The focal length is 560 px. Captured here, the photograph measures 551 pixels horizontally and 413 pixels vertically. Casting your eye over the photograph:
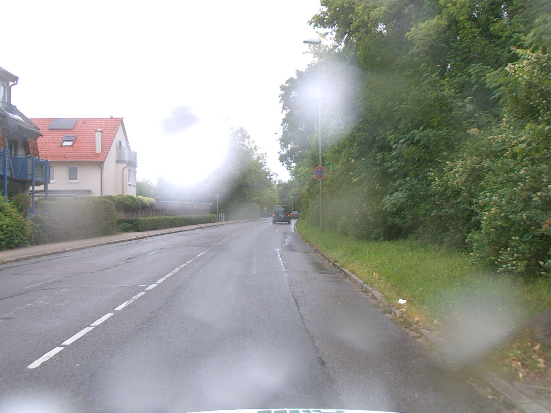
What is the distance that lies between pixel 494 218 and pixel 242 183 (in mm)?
66086

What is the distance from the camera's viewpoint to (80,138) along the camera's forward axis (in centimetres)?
5118

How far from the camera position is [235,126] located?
7390 cm

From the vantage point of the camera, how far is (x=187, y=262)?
15.2m

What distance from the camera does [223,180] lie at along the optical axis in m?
72.1

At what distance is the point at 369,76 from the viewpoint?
2018cm

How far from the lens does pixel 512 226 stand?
9.22 metres

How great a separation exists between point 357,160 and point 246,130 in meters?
55.0

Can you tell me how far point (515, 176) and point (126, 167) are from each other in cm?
4721

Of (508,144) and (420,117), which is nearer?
(508,144)

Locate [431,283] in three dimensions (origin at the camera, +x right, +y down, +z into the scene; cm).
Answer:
(248, 117, 885)

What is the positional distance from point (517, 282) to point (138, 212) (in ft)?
110

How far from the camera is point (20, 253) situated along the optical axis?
19590 millimetres

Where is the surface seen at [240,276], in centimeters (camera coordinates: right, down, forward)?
(-77, 146, 1226)

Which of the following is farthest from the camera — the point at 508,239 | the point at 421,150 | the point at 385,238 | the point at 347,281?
the point at 385,238

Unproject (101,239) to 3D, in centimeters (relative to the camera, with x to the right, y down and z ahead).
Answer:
(-882, 159, 2807)

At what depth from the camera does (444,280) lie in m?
8.85

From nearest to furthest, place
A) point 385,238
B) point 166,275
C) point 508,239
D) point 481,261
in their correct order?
1. point 508,239
2. point 481,261
3. point 166,275
4. point 385,238

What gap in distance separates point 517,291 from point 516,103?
388 cm

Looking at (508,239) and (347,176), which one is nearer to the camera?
(508,239)

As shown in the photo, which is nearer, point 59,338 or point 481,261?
point 59,338

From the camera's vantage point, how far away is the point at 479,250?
34.7ft

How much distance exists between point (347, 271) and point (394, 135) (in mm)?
5568
